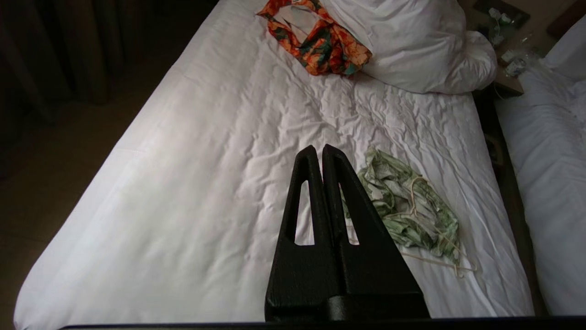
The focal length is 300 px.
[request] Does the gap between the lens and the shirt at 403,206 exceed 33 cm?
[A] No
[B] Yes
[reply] [B] Yes
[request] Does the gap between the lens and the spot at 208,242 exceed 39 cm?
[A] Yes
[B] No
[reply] [A] Yes
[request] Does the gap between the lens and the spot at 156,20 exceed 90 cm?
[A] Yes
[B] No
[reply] [A] Yes
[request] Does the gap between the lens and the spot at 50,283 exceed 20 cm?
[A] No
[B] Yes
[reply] [B] Yes
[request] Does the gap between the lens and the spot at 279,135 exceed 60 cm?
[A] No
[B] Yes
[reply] [B] Yes
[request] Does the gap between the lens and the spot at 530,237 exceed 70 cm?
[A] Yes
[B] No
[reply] [A] Yes
